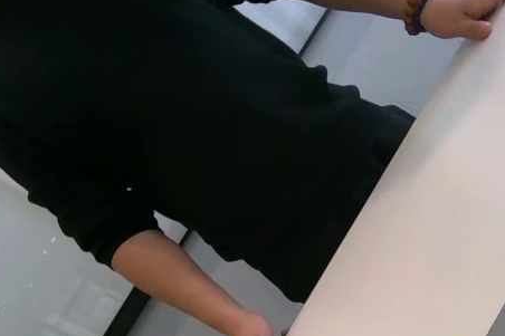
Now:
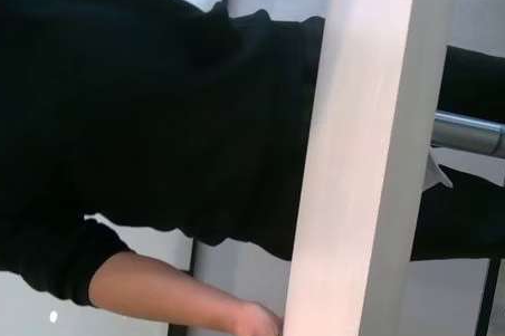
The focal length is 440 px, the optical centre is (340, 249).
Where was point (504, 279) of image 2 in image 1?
out of view
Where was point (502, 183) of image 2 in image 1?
hidden
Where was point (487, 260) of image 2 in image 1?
out of view
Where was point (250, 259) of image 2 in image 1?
[226, 279]
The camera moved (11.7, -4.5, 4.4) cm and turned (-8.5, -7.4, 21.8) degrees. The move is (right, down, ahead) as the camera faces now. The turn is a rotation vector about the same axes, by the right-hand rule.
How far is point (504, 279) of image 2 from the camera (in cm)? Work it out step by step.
Match in image 1: out of view, so can't triangulate
Depth ≈ 145.7 cm
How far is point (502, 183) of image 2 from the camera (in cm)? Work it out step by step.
Match in image 1: hidden, so can't triangulate
Depth ≈ 146.9 cm
